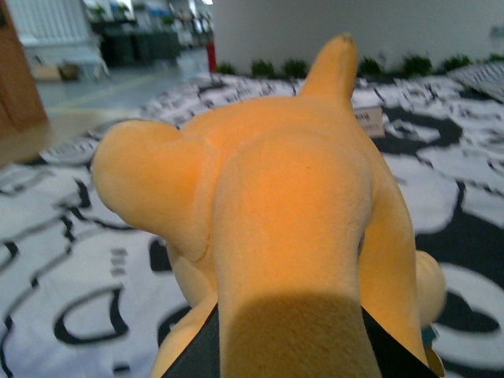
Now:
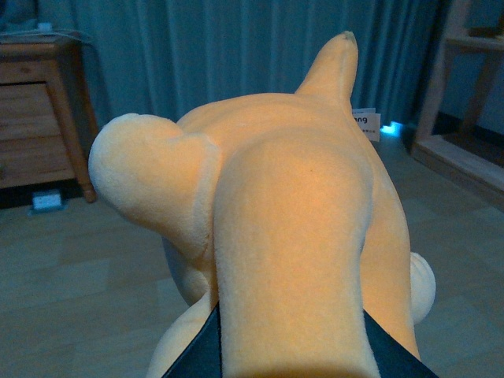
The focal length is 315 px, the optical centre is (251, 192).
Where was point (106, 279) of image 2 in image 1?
hidden
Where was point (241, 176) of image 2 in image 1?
moved
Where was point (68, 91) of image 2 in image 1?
hidden
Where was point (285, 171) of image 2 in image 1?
moved
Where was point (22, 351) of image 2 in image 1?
out of view
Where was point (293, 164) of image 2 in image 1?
moved
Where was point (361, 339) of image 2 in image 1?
on the gripper
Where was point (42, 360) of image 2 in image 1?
out of view
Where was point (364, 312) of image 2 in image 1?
on the gripper
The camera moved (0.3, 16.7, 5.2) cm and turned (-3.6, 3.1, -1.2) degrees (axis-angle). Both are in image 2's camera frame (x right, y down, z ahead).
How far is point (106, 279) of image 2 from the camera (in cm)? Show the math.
Match in image 1: hidden, so can't triangulate
Depth by eye ≈ 83.7 cm
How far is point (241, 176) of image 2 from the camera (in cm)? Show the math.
Match in image 1: it moved, so can't triangulate
Depth by eye ≈ 7.8 cm
